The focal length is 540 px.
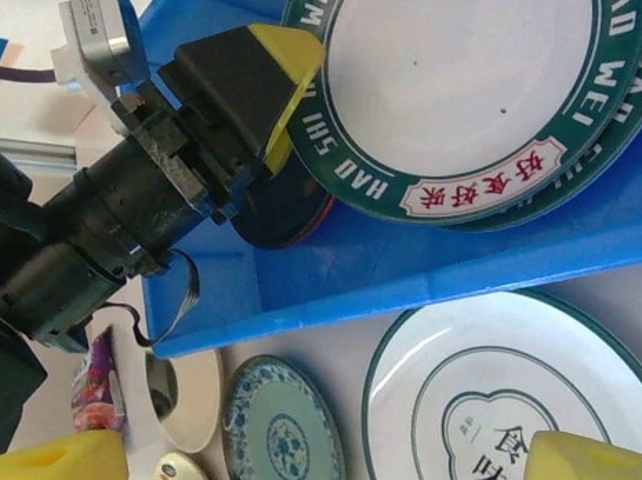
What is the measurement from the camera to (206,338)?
327mm

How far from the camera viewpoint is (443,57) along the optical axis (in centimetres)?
27.0

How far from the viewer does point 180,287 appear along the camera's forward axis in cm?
39.9

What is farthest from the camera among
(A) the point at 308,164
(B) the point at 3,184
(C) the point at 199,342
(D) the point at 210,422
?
(D) the point at 210,422

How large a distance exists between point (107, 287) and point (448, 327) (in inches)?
7.14

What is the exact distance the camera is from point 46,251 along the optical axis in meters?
0.247

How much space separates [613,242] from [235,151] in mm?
161

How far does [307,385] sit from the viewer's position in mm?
389

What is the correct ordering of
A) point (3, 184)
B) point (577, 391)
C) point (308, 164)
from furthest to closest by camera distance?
point (308, 164), point (577, 391), point (3, 184)

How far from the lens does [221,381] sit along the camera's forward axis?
480 mm

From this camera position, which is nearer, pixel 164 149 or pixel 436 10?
pixel 164 149

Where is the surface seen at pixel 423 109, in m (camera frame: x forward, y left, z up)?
(0.276, -0.051, 0.065)

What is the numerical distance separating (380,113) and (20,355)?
20.9 cm

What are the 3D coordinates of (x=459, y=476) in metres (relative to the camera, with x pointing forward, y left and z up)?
(0.299, -0.078, -0.134)

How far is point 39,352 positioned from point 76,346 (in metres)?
0.558

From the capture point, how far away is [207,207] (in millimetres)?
255

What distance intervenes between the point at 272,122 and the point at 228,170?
0.098ft

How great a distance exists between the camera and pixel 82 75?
26.3cm

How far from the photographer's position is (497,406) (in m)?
0.282

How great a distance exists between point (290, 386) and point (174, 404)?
0.196 metres

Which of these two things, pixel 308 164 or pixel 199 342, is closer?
pixel 308 164

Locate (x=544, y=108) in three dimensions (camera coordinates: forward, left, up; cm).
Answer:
(24.0, -9.8, 5.8)
